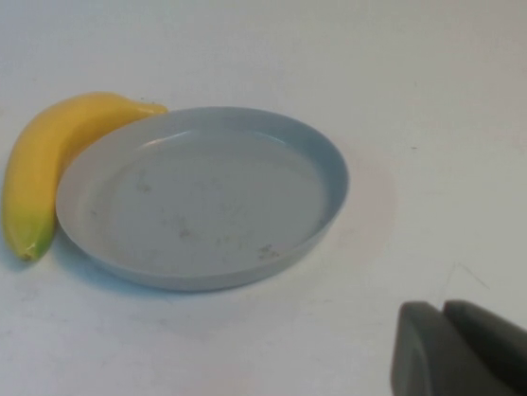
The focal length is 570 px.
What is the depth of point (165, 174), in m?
0.394
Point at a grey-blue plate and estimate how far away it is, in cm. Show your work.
Position in the image: (206, 194)
Endpoints: (58, 214), (347, 184)
Span in pixels = sqrt((347 - 58)^2 + (214 - 184)^2) = 291 px
Physical span ≈ 17.9 cm
Distance = focal length * physical span / span in pixels = 570 * 17.9 / 291 = 35.1 cm
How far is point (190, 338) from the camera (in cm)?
28.6
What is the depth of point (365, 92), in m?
0.480
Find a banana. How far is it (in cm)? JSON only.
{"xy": [45, 161], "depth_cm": 36.9}
